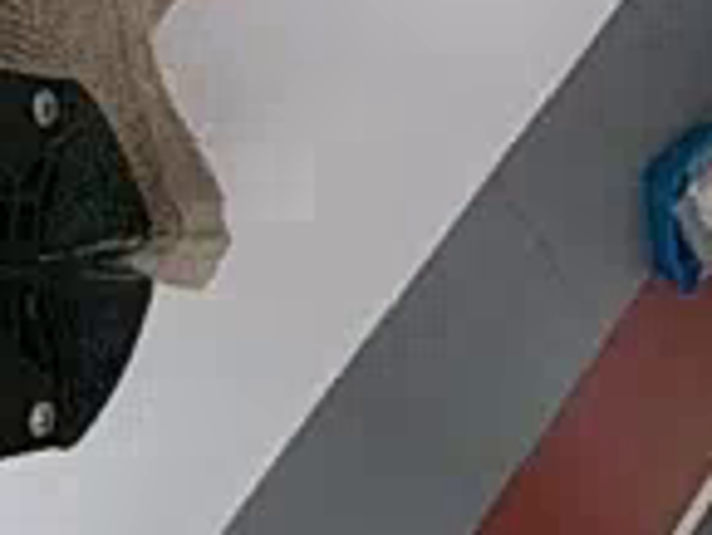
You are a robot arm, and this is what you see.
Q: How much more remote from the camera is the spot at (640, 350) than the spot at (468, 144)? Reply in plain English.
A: Close to 73.1 inches.
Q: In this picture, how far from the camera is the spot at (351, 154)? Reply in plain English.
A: Estimated at 14.6 inches.
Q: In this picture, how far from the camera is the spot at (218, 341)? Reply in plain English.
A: Around 14.3 inches.
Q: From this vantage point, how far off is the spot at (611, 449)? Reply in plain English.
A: 91.8 inches from the camera.
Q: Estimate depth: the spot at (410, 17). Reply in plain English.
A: Close to 14.4 inches.
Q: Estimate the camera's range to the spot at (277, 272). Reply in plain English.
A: Somewhere near 14.6 inches.
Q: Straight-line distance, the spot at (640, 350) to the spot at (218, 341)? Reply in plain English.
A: roughly 79.5 inches
